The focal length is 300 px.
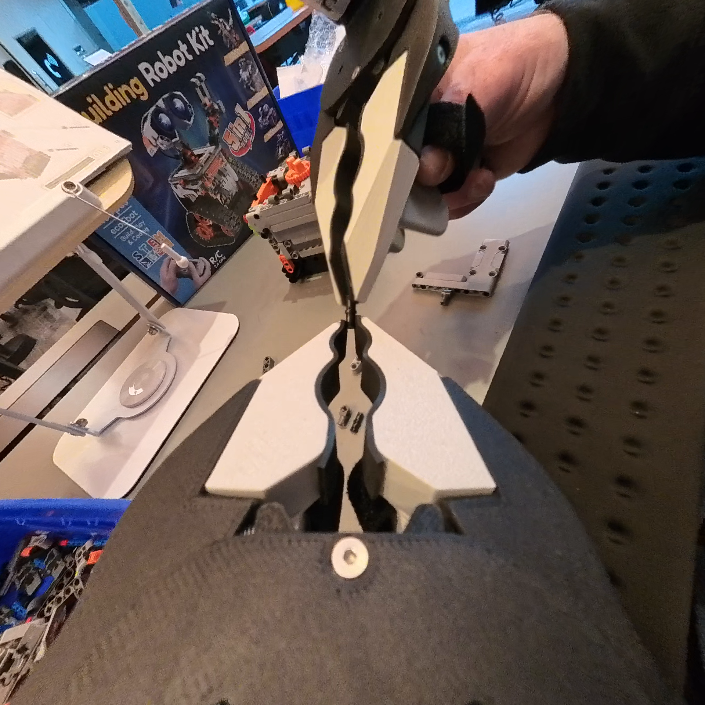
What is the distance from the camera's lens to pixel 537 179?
31.2 centimetres

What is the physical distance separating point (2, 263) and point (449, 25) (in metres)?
0.305

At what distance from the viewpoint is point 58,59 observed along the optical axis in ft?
14.463

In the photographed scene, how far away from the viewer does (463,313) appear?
25.4 cm

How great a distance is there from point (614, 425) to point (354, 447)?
155mm

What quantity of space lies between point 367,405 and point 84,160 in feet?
1.057

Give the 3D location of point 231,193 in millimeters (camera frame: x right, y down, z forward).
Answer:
(-176, -232, 431)

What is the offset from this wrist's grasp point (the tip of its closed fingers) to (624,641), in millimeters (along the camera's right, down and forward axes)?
(40, 58, -108)

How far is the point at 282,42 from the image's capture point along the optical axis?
1.910 m

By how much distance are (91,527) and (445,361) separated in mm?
272

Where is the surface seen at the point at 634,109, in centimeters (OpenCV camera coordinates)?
(15.9, -13.7, 16.7)

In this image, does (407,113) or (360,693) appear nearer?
(360,693)

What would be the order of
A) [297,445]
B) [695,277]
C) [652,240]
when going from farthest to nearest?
[652,240]
[695,277]
[297,445]

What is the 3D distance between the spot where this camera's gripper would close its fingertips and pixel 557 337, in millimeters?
140

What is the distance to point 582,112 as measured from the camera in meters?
0.166

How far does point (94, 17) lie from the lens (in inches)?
164.71

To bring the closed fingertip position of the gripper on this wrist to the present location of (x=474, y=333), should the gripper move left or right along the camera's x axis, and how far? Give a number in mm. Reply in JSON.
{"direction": "right", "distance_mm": 99}

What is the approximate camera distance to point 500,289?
25.3cm

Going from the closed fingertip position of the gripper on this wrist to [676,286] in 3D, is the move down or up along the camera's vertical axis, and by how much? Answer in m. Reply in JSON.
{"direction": "up", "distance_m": 0.025}

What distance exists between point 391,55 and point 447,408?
0.505 feet

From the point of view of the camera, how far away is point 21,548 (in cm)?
26.5

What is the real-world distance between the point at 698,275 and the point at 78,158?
18.56 inches

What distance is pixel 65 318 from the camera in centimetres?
266.3

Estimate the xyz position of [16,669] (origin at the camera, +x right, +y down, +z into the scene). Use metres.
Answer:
(-0.220, 0.207, 0.193)

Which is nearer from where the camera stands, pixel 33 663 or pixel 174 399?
pixel 33 663

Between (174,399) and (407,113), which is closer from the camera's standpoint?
(407,113)

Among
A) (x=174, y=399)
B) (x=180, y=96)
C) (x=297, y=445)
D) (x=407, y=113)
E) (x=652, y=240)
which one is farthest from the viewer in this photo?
(x=180, y=96)
